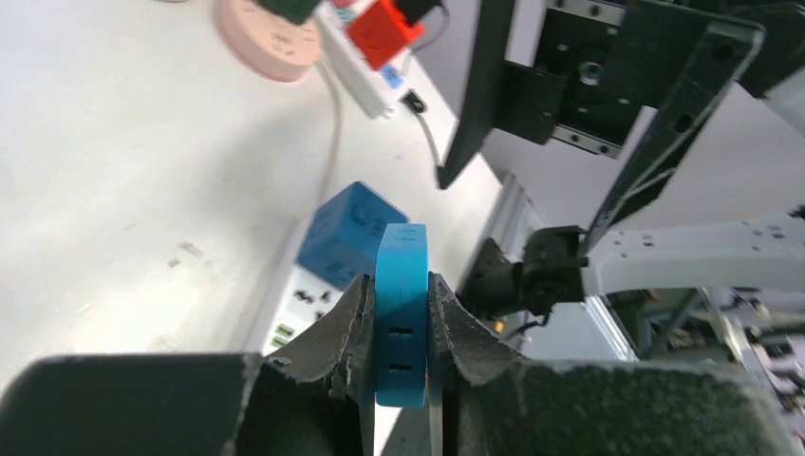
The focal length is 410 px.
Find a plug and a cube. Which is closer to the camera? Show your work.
Plug: pixel (401, 323), depth ≈ 11.7 cm
Cube: pixel (349, 233), depth ≈ 29.7 cm
Depths: 11.7 < 29.7
Closer: plug
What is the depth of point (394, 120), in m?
0.569
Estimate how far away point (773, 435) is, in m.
0.028
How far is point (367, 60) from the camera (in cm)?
50.0
